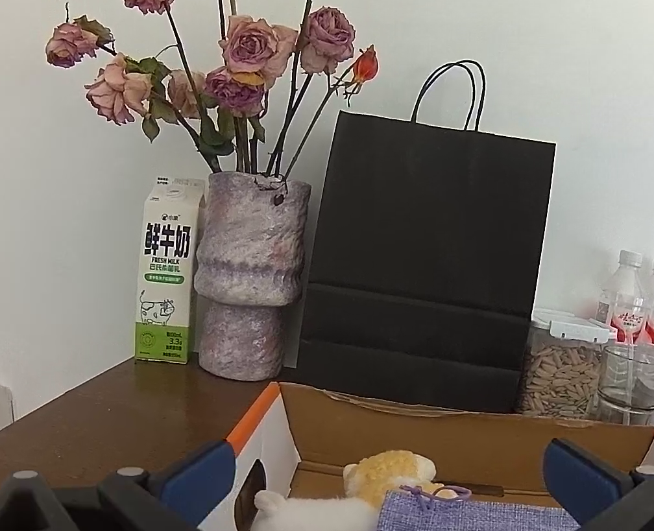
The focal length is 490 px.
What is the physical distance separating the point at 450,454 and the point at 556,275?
1.218ft

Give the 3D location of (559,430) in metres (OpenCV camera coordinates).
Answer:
(0.184, 0.129, 0.338)

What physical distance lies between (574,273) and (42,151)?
87.4cm

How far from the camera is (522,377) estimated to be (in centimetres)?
52.5

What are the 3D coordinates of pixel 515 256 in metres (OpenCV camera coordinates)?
(0.207, -0.013, 0.509)

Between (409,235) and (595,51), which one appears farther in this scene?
(595,51)

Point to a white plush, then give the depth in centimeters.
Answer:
[310,530], 21.8 centimeters

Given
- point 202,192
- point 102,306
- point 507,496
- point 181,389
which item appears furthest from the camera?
point 102,306

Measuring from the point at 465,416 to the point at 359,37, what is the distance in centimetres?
53.4

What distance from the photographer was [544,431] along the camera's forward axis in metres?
0.340

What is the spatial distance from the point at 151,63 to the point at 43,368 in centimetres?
55.8

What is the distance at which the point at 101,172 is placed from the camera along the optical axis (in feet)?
2.321

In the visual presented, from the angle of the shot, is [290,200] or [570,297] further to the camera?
[570,297]

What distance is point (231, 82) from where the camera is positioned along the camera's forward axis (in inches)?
17.72

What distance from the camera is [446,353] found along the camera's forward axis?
1.727 feet

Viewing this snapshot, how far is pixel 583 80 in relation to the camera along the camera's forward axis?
0.594 m

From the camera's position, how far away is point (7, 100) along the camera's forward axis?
73.5cm

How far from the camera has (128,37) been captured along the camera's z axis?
69.1 cm
